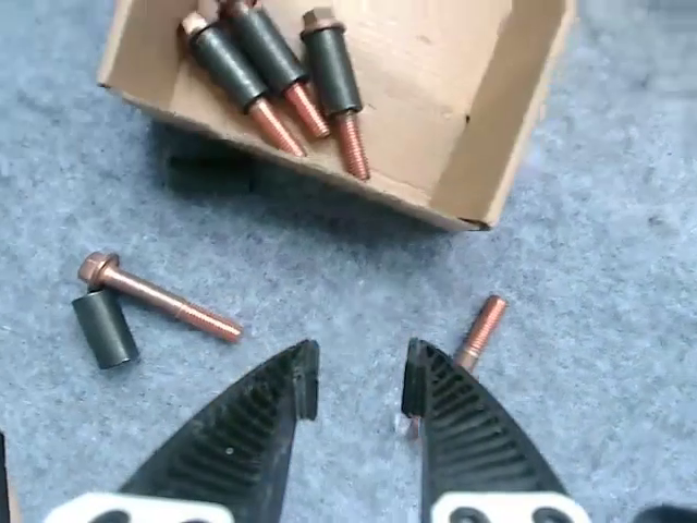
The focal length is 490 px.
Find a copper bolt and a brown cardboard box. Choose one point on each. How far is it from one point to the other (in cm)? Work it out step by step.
Copper bolt: at (100, 271), depth ≈ 21.4 cm
Brown cardboard box: at (453, 71), depth ≈ 22.4 cm
Offset across the image ≈ 18.0 cm
Depth offset = 22.4 − 21.4 = 1.0 cm
Total distance = √(offset across the image² + depth offset²) = √(18.0² + 1.0²) = 18.0 cm
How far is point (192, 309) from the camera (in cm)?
22.1
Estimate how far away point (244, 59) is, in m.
0.21
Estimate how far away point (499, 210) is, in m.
0.17
